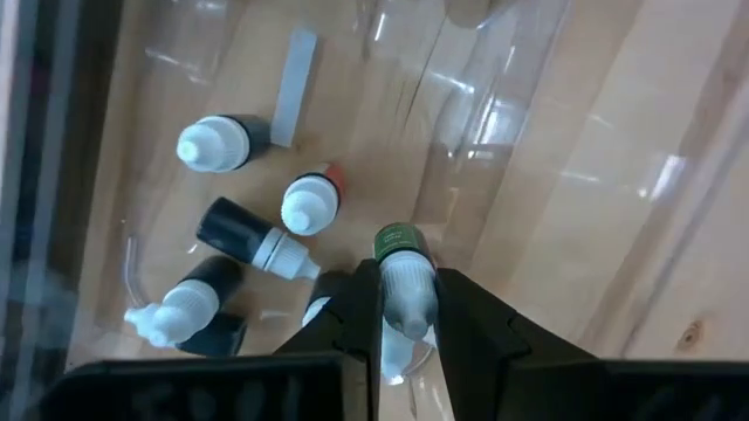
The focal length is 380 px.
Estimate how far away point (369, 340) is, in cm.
6.3
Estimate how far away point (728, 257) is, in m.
0.166
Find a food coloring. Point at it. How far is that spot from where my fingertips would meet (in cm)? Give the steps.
Where the fingertips would meet: pixel (413, 280), depth ≈ 11.0 cm
Food coloring: pixel (310, 201), depth ≈ 11.7 cm
Forward = object depth − fingertip depth = 11.7 − 11.0 = 0.7 cm
Right of the fingertips ≈ -3.1 cm
Down from the fingertips ≈ -2.3 cm
Distance = √(forward² + right² + down²) = √(0.7² + (-3.1)² + (-2.3)²) = 3.9 cm
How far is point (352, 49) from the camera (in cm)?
14.4
